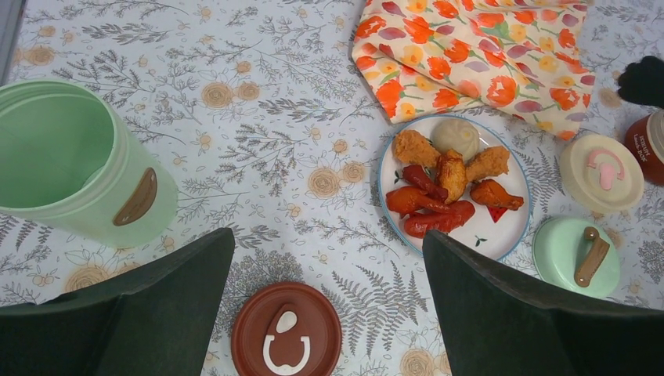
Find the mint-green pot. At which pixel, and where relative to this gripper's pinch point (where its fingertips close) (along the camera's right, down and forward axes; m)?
(70,168), offset (-0.270, -0.042, 0.194)

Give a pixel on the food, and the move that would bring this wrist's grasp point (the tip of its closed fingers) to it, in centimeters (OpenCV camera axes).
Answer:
(450, 180), offset (14.6, -3.2, 26.5)

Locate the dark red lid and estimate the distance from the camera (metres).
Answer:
[286,332], 0.346 metres

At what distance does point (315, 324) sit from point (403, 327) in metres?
0.104

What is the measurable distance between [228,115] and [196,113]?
0.131ft

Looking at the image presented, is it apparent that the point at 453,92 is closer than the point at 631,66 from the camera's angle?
No

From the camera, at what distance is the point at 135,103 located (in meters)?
0.419

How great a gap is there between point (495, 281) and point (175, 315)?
8.8 cm

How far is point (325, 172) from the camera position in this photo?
16.84 inches

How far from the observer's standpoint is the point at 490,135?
1.505 ft

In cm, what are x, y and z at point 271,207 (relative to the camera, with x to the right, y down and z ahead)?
(-7.5, 1.9, 40.3)

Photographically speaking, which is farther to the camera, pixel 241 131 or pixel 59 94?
pixel 241 131

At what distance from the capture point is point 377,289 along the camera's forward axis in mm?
392

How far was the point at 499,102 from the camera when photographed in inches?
18.64

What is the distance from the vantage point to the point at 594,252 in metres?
0.406

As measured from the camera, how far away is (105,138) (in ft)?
1.080

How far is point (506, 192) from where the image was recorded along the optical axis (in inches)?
16.65

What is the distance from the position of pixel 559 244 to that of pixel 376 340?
261 mm

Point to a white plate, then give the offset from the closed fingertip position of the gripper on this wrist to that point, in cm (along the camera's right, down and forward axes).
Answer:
(487, 232), offset (19.8, 3.3, 27.7)

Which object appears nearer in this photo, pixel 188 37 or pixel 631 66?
pixel 631 66

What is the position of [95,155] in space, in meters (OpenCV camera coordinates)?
(-0.251, -0.038, 0.351)
